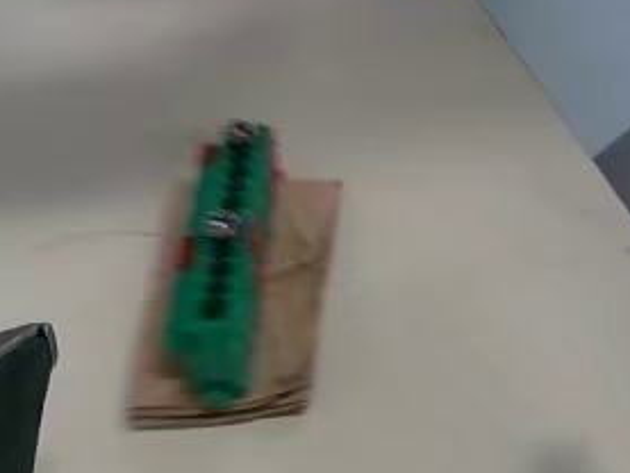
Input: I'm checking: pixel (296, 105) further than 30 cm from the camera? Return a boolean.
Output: false
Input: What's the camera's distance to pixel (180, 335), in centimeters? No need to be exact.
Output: Roughly 12 cm from the viewpoint.
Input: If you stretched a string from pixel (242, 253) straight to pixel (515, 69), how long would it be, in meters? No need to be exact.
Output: Just about 0.08 m.
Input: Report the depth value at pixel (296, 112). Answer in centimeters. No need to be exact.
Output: About 17 cm.
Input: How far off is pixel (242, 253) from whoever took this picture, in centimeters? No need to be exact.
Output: 13 cm.
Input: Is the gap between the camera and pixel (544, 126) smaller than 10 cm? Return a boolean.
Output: false
